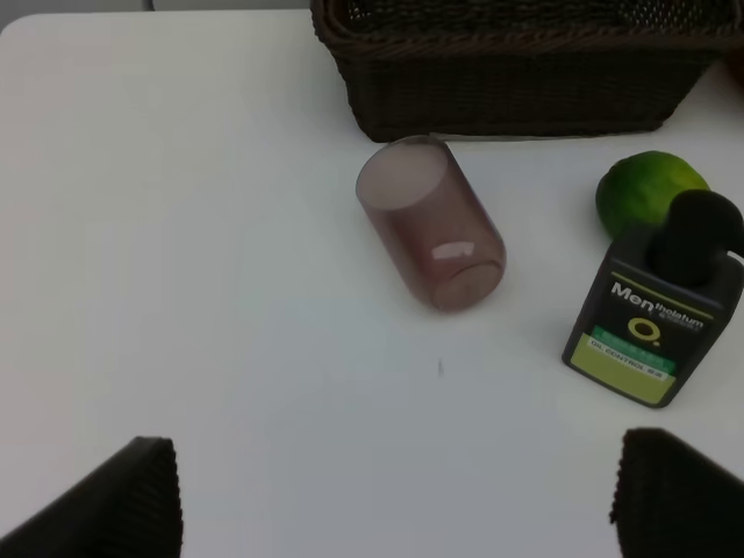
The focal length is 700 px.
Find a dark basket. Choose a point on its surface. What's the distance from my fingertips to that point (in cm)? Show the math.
Where the fingertips would meet: pixel (397, 455), depth: about 12.4 cm
Dark basket: pixel (523, 70), depth: about 47.1 cm
Ahead = object depth - fingertip depth = 47.1 - 12.4 = 34.7 cm
Right of the fingertips: about 9.3 cm
Down from the fingertips: about -17.2 cm
Total distance = sqrt(ahead^2 + right^2 + down^2) = sqrt(34.7^2 + 9.3^2 + (-17.2)^2) = 39.8 cm
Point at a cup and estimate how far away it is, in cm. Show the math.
Pixel: (430, 238)
Edges: (388, 146), (478, 302)
Apparent span = sqrt((478 - 388)^2 + (302 - 146)^2) = 180 px
Real span: about 11.2 cm
Distance = focal length * real span / apparent span = 700 * 11.2 / 180 = 43.6 cm
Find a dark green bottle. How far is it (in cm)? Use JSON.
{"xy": [657, 315], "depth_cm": 34.1}
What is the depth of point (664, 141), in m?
0.537
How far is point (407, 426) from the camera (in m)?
0.398
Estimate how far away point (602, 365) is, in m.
0.392
